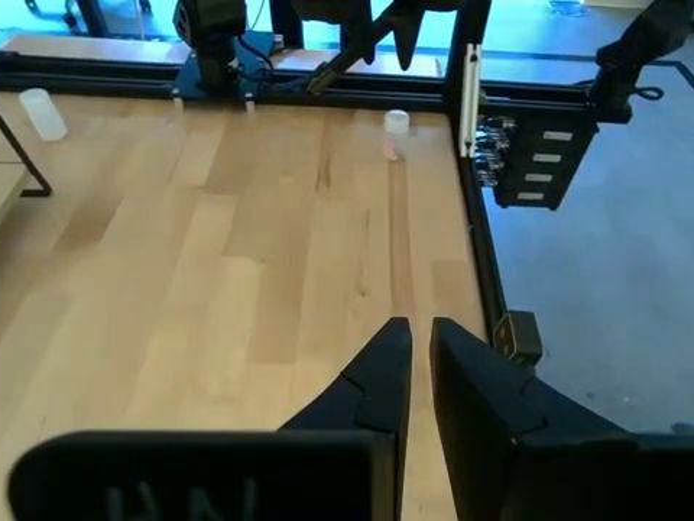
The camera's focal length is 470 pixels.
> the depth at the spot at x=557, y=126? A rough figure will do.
73cm
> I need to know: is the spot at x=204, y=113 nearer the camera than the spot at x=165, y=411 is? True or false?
false
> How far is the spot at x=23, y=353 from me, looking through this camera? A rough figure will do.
46cm
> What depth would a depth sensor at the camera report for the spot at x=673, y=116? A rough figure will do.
237cm
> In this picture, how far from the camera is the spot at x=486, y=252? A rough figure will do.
54cm
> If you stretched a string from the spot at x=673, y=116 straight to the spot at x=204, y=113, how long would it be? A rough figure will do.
262cm
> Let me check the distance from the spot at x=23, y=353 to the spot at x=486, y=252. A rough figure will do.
49cm
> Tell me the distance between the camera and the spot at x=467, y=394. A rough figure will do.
7cm
